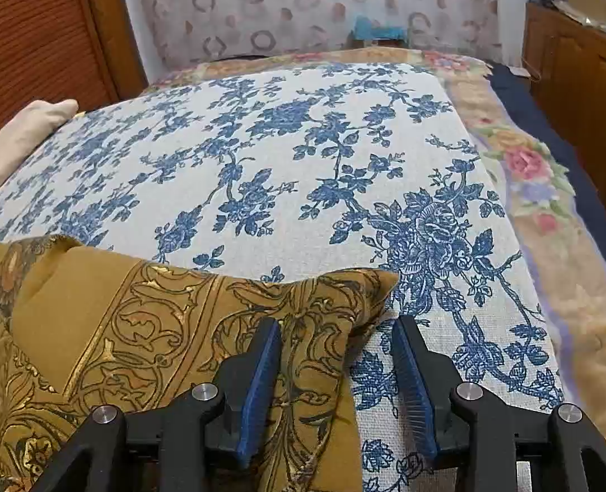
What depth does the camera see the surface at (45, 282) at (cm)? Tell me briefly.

14.2 centimetres, roughly.

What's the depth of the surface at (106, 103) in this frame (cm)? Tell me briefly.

That's 117.0 centimetres.

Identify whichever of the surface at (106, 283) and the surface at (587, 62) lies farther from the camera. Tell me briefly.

I think the surface at (587, 62).

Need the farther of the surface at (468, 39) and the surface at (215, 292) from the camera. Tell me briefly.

It would be the surface at (468, 39).

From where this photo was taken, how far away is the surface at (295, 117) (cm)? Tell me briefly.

Its depth is about 26.9 centimetres.

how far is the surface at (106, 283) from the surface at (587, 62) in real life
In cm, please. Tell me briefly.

Somewhere around 166.3 centimetres.

